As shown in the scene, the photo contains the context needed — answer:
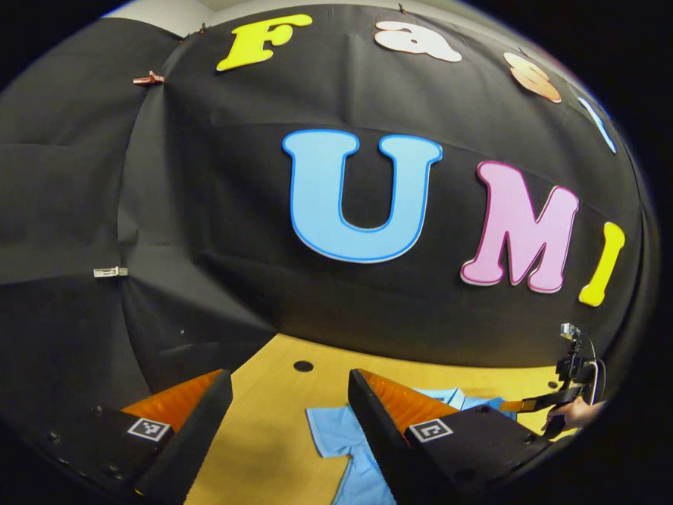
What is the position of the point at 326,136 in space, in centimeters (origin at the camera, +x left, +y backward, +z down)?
(1.2, -46.4, -27.8)

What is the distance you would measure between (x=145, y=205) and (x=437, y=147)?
2.503ft

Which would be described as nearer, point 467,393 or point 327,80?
point 327,80

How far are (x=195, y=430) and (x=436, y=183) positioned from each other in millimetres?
538

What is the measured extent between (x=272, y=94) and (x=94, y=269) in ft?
2.263

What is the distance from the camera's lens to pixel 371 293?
564 mm

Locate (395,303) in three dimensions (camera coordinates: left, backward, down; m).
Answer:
(-0.144, -0.561, 0.135)

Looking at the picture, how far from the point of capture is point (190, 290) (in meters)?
0.607

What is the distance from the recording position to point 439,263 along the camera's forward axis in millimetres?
506

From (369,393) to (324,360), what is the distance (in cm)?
58.5

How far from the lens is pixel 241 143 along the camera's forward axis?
0.501 meters

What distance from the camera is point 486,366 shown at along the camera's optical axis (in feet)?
1.954

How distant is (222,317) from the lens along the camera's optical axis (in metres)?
0.652

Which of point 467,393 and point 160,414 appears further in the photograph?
point 467,393

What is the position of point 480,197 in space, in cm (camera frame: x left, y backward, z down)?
(-31.3, -44.7, -13.5)

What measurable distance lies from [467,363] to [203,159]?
3.309ft

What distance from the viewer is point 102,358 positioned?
385 mm

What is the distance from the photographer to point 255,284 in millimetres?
627

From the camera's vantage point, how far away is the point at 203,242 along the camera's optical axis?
602 mm

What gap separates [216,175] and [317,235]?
0.313 meters

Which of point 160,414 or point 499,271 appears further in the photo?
point 499,271
